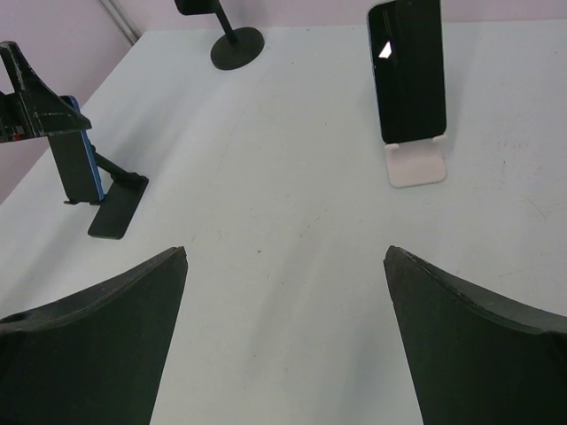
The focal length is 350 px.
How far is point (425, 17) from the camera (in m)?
0.34
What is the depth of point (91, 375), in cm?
7.9
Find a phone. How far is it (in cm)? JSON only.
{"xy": [81, 160], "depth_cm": 47.7}
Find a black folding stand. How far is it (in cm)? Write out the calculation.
Position in the image: (115, 211)
Edge pixels: (114, 238), (122, 169)
Span in the image = √((122 - 114)² + (238 - 169)²) = 69 px
True span ≈ 11.3 cm
Depth = focal length · true span / span in the image = 350 · 11.3 / 69 = 57.3 cm
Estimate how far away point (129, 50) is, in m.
0.83
